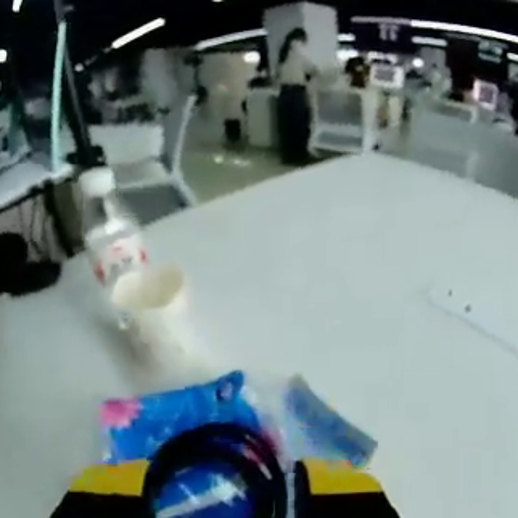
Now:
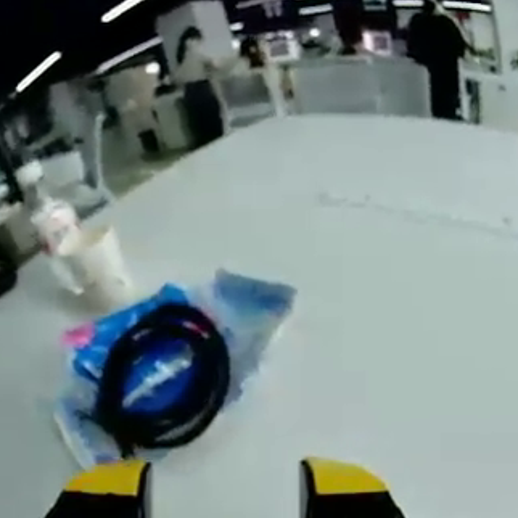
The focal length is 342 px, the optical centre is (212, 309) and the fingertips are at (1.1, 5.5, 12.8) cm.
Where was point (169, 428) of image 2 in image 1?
out of view
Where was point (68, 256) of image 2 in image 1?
[121, 308]
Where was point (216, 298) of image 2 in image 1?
[286, 410]
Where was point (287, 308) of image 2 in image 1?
[364, 458]
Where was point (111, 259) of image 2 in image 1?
[172, 327]
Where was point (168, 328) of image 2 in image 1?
[222, 450]
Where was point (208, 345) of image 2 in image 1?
[266, 485]
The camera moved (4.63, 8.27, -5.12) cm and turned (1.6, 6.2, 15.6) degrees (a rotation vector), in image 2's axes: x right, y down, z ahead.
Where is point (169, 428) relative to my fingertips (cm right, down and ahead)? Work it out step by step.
Same point in image 1: out of view, so can't triangulate
Depth ≈ 20.7 cm
Right of the camera ≈ -2.7 cm
Down from the camera ≈ 7.6 cm
Offset = (right, down, depth) − fingertips = (-2.7, 7.6, 20.7) − (1.1, 5.5, 12.8) = (-3.8, 2.1, 7.9) cm
Is that point where the fingertips would close? no
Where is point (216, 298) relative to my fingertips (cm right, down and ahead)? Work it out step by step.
Same point in image 1: (286, 410)
Lens distortion: small
Corrected for the turn = (286, 410) rotated by (-1.6, -6.2, -15.6) degrees = (274, 400)
Shift in y = 400 − 298 = 102 px
Pixels from centre = 400 − 309 = 91 px
Depth = (focal length × move down − pixels from centre × move ahead) / shift = (342 × 8.27 − 91 × (-5.12)) / 102 = (2828.34 − (-465.92)) / 102 = 3294.26 / 102 = 32.3 cm
Right of the camera = (x − centre x) × depth / focal length = (216 − 212) × 32.3 / 342 = 0.4 cm
Down from the camera = (y − centre y) × depth / focal length = (298 − 309) × 32.3 / 342 = -1.0 cm
Offset = (right, down, depth) − fingertips = (0.4, -1.0, 32.3) − (1.1, 5.5, 12.8) = (-0.7, -6.5, 19.5) cm
Is that point where the fingertips would close? no
